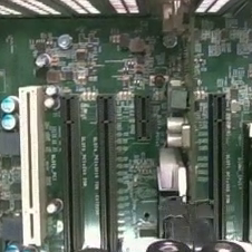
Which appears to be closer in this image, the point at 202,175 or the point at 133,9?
the point at 133,9

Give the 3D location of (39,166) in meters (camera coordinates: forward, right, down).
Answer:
(0.247, -0.047, 0.022)

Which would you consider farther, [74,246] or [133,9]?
[74,246]

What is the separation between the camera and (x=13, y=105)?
0.807ft

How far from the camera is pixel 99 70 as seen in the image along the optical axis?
0.810 ft

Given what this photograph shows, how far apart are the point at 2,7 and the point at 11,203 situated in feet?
0.369

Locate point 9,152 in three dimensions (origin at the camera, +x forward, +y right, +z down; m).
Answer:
(0.252, -0.064, 0.014)

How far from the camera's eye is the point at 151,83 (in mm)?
245

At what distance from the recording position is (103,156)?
0.252m

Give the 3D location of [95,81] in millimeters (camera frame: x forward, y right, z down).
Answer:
(248, -17, -25)

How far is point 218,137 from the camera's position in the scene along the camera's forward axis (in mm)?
244

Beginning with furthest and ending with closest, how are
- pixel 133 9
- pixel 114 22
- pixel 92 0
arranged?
1. pixel 114 22
2. pixel 133 9
3. pixel 92 0

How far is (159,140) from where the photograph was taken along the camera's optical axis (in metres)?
0.249

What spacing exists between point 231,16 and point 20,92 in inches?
4.83

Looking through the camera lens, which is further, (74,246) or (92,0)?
(74,246)

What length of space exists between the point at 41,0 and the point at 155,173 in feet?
0.386

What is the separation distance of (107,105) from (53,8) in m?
0.063

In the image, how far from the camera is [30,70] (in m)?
0.249

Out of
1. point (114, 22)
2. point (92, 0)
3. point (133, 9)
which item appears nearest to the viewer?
point (92, 0)

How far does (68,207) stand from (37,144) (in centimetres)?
4.1

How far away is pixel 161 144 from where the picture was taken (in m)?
0.249

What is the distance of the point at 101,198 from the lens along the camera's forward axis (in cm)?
25.5

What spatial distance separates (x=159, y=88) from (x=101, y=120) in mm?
37
